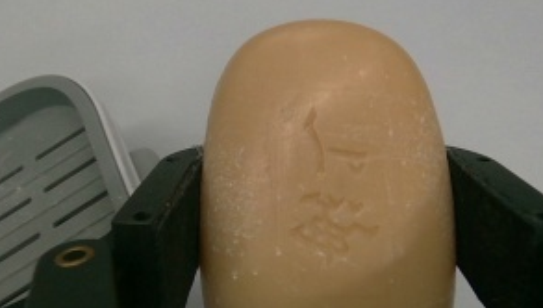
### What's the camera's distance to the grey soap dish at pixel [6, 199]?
approx. 162 millimeters

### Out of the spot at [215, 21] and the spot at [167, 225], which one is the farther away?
the spot at [215, 21]

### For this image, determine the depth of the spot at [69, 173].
approx. 159 millimeters

